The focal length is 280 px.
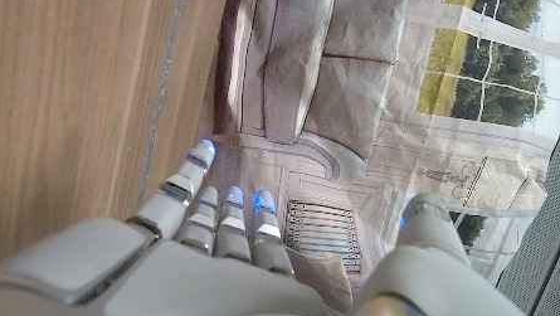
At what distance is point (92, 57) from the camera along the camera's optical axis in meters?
0.200

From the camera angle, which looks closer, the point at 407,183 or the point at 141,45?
the point at 141,45

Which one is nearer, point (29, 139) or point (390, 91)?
point (29, 139)

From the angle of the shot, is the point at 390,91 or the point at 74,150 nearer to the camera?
the point at 74,150

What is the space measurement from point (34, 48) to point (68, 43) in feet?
0.090

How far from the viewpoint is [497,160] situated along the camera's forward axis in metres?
0.617

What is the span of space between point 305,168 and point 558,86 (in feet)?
1.839

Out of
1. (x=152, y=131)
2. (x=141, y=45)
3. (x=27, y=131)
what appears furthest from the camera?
(x=152, y=131)

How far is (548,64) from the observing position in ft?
2.129

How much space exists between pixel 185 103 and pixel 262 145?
18.3cm

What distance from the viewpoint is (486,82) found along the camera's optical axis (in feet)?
2.015

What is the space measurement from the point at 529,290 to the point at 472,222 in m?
0.985

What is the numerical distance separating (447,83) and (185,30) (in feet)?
1.685

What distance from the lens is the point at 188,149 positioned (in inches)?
22.02

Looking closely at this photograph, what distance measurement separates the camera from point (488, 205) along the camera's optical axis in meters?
0.649

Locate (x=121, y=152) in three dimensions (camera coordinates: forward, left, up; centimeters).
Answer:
(27.4, 16.0, 0.4)

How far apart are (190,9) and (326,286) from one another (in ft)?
1.821

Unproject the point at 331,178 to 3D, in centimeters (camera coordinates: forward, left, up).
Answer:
(66.2, -11.9, -4.7)

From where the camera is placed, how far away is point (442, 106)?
24.03 inches

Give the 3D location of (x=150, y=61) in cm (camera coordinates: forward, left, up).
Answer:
(29.9, 13.7, 9.2)

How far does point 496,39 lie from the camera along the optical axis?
0.622 meters

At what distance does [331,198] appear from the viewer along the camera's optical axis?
643 mm

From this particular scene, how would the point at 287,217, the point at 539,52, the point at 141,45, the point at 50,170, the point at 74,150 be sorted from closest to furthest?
the point at 50,170 → the point at 74,150 → the point at 141,45 → the point at 287,217 → the point at 539,52
